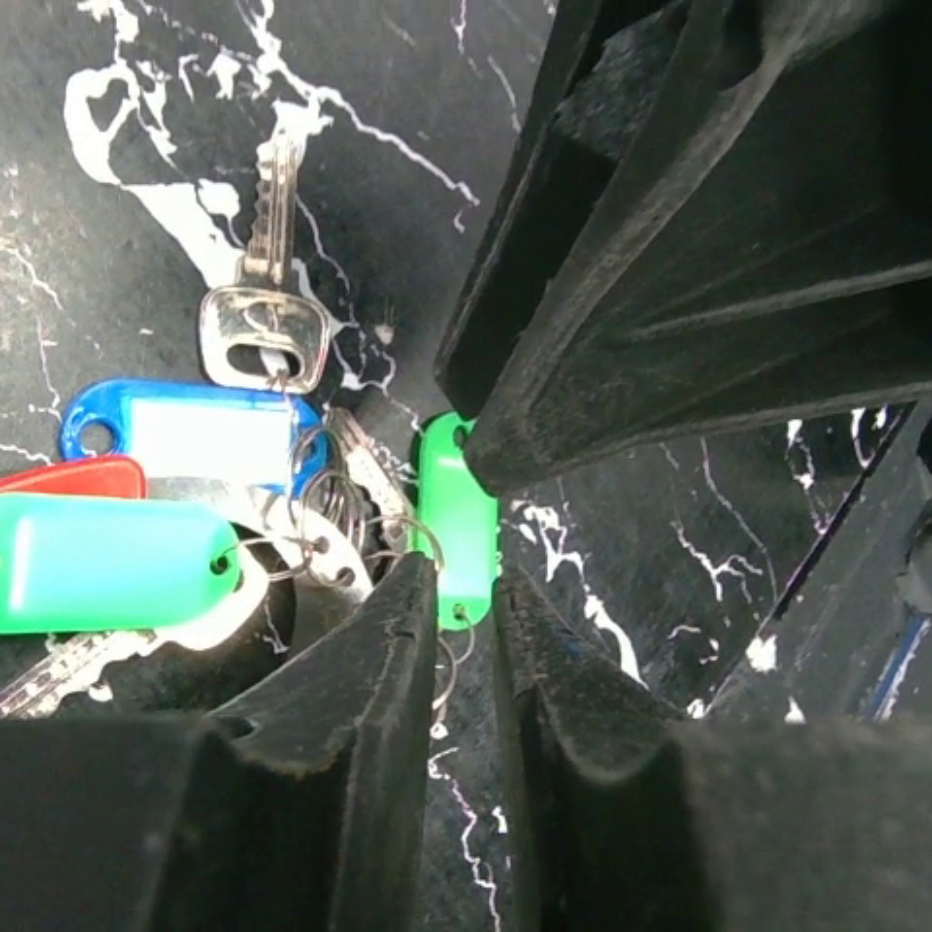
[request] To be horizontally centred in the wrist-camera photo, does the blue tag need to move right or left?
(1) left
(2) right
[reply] 2
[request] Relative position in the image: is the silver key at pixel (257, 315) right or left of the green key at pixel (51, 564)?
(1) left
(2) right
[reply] 2
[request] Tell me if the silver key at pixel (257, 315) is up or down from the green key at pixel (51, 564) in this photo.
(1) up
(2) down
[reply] 1
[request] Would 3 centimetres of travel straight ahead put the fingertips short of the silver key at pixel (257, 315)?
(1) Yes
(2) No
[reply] 1
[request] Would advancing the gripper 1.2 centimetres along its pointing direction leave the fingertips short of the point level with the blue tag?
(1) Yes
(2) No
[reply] 1
